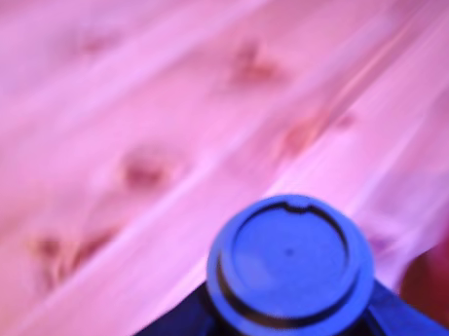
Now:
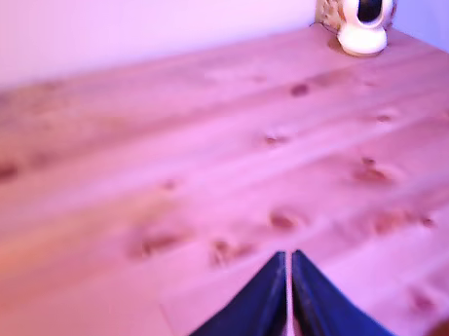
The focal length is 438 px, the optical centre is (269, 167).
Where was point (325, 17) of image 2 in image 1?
out of view
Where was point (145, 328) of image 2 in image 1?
out of view
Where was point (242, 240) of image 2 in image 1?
[85, 225]
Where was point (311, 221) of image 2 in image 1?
[190, 163]
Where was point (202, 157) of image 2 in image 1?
out of view
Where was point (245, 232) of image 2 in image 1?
[88, 210]
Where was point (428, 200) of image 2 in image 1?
[340, 90]
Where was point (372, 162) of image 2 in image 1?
[253, 53]
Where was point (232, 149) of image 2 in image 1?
[32, 71]
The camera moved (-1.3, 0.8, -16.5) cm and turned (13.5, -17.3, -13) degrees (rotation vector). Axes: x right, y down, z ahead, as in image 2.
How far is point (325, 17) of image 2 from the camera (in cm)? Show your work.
Match in image 1: out of view, so can't triangulate
Estimated depth ≈ 87.1 cm
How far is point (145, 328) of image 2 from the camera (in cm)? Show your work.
Match in image 1: out of view, so can't triangulate
Estimated depth ≈ 35.9 cm
